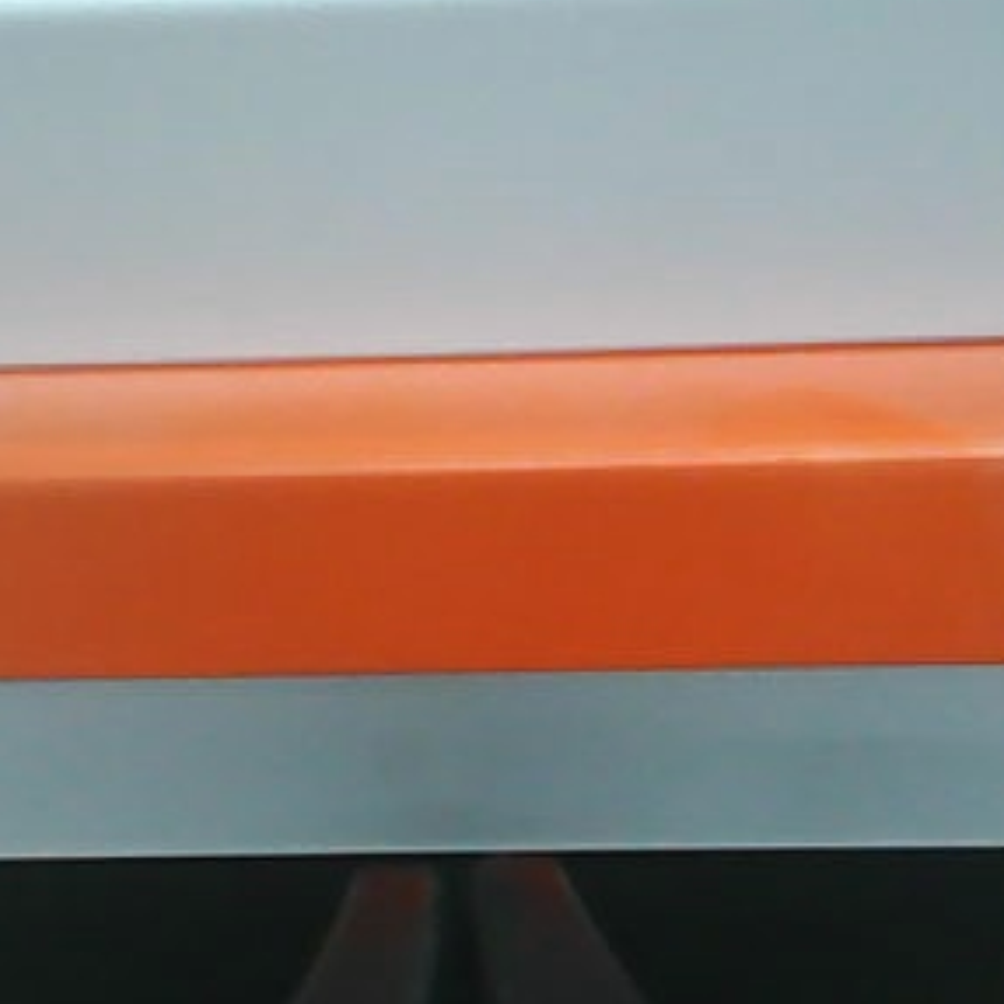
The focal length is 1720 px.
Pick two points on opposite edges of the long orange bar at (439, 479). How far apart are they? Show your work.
Real size ~ 3.0 cm
Edges: (437, 362), (444, 670)
Size in the image = sqrt((444 - 437)**2 + (670 - 362)**2) = 308 px
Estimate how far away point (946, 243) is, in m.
0.158
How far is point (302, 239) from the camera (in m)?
0.161
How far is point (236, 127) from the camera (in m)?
0.156
